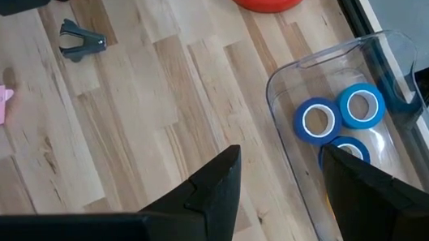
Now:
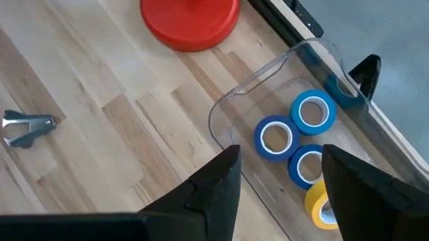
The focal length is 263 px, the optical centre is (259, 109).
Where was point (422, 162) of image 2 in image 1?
out of view
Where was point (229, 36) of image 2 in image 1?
[297, 6]
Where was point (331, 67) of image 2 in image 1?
[391, 67]
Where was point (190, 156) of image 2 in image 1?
[228, 114]
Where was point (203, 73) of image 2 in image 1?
[260, 36]
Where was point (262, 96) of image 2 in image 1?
[313, 76]
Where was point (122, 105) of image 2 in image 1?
[173, 45]
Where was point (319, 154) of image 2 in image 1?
[356, 149]
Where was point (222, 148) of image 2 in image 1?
[260, 116]
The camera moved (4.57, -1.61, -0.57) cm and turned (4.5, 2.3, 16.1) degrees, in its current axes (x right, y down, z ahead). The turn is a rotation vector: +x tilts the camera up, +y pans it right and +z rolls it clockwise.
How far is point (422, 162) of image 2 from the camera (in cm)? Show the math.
Match in image 1: out of view, so can't triangulate
Depth by eye ≈ 36.1 cm
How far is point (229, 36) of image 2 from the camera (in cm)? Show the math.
Match in image 1: (297, 6)
Lens distortion: small
Without the rotation = (297, 6) rotated by (-4.5, -2.3, -16.1) degrees = (259, 24)
Shift in x = 259 - 229 = 30 px
Pixels from centre = 259 - 259 = 0 px
Depth = (focal length · move right - pixels from centre · move ahead) / shift = (263 · 4.57 - 0 · (-0.57)) / 30 = (1201.91 - 0) / 30 = 1201.91 / 30 = 40.1 cm
